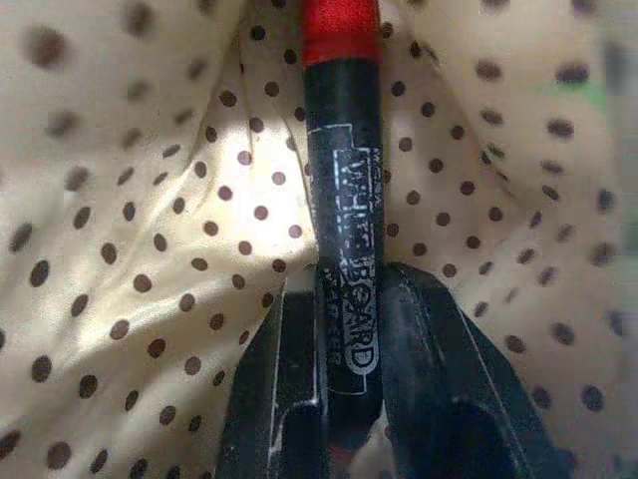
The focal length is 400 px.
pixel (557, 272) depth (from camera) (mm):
92
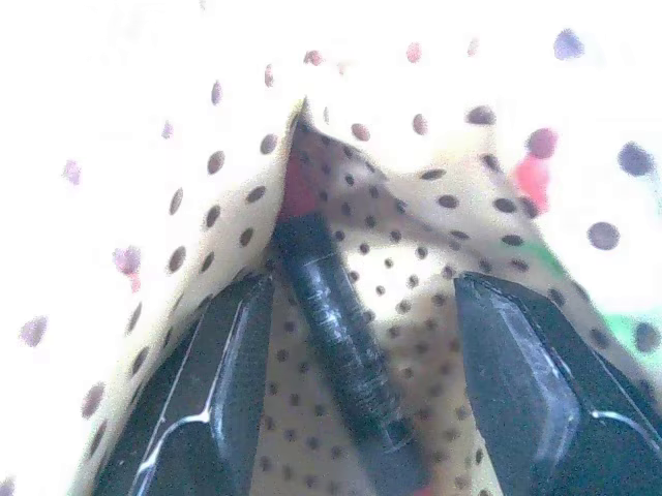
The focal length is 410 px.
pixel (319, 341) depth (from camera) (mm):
109
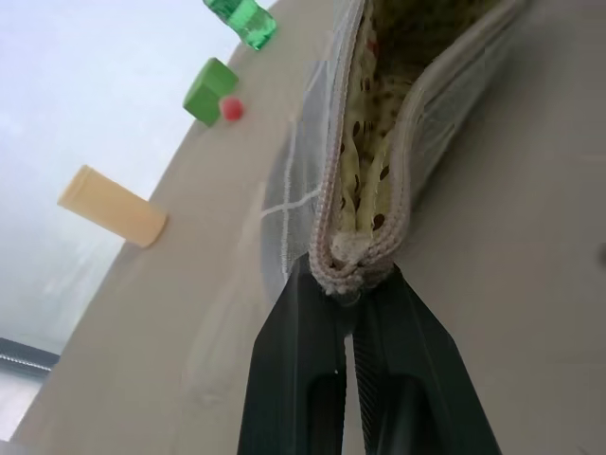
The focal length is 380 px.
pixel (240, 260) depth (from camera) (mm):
298
